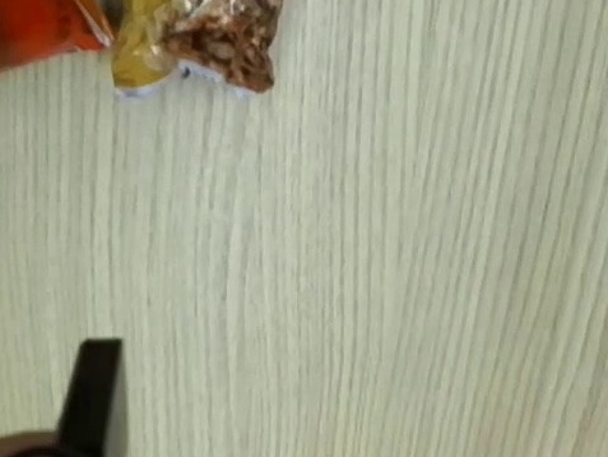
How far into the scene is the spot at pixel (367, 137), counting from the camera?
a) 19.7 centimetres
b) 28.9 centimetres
b) 28.9 centimetres

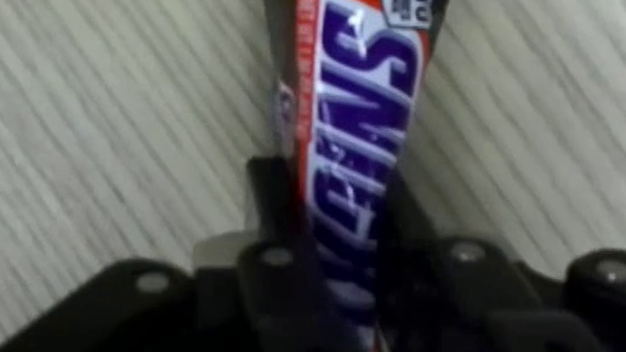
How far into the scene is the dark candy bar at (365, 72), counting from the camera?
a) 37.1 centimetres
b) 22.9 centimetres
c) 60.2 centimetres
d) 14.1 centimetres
d) 14.1 centimetres

